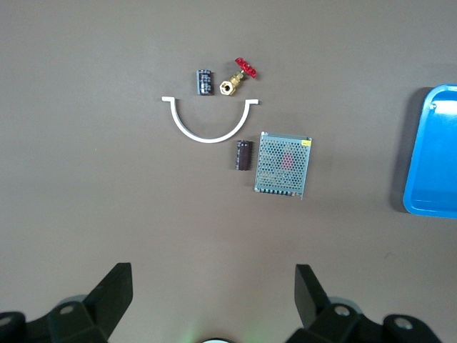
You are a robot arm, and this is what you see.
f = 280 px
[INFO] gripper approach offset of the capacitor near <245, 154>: 422 millimeters
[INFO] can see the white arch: true
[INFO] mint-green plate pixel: not in the image
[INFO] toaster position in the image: not found
